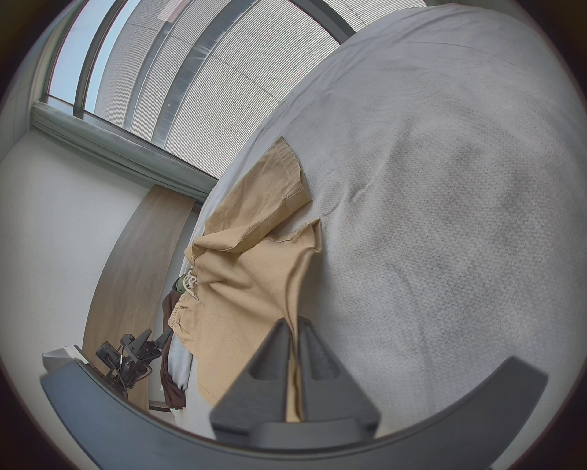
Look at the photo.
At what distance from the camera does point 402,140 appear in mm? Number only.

93

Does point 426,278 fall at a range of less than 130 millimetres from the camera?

yes

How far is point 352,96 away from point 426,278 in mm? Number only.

243

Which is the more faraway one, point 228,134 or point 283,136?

point 228,134

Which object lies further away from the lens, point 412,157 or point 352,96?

point 352,96

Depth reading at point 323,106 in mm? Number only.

228

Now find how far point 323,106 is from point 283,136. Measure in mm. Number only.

113

